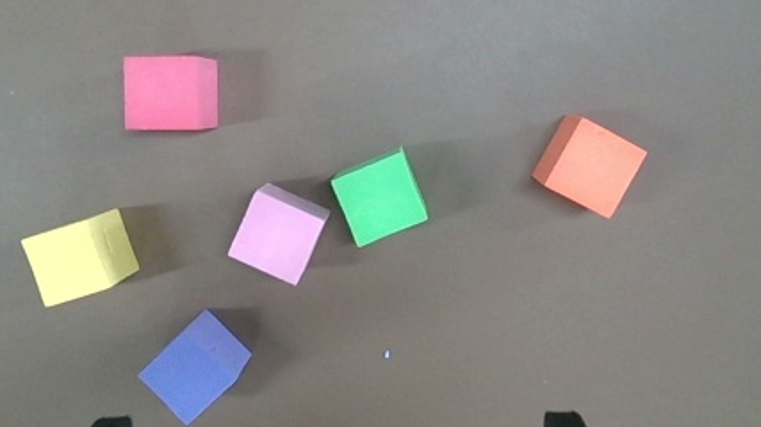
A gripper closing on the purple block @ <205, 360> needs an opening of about 77 mm.
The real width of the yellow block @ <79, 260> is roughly 80 mm.
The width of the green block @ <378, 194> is 62 mm.
